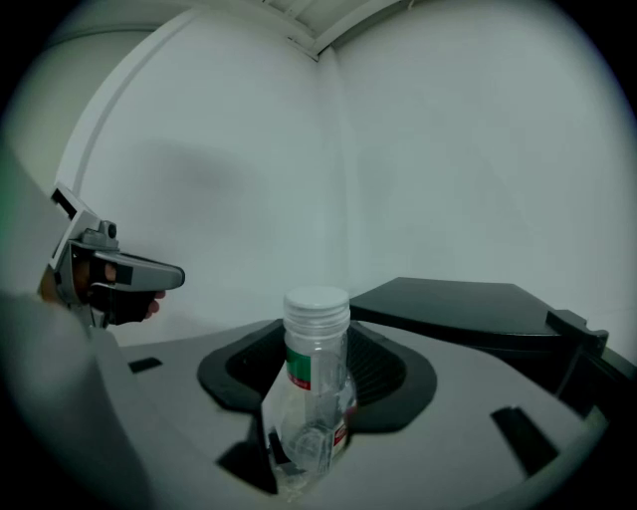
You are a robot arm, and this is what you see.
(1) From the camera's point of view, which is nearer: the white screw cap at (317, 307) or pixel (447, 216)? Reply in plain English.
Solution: The white screw cap at (317, 307) is in front.
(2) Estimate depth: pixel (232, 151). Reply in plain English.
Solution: Around 425 millimetres.
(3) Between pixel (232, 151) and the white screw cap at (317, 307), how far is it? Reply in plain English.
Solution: My estimate is 595 millimetres.
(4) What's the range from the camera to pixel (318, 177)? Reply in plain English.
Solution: Approximately 683 millimetres.
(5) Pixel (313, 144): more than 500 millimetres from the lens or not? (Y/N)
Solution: Y
